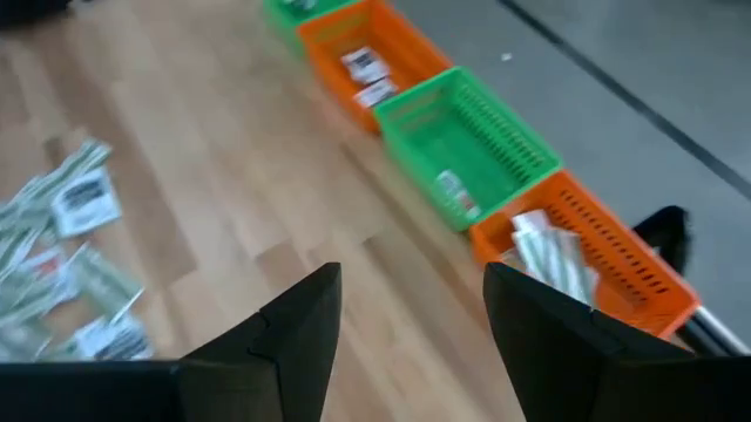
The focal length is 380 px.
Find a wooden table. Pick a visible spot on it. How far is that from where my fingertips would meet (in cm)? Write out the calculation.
Where the fingertips would meet: pixel (419, 275), depth ≈ 10.9 cm
Wooden table: pixel (234, 199), depth ≈ 38.3 cm
Ahead = object depth - fingertip depth = 38.3 - 10.9 = 27.4 cm
Right of the fingertips ≈ -16.1 cm
Down from the fingertips ≈ -3.0 cm
Distance = √(ahead² + right² + down²) = √(27.4² + (-16.1)² + (-3.0)²) = 31.9 cm
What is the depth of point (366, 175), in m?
0.402
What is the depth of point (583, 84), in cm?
166.5
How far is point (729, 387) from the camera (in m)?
0.039
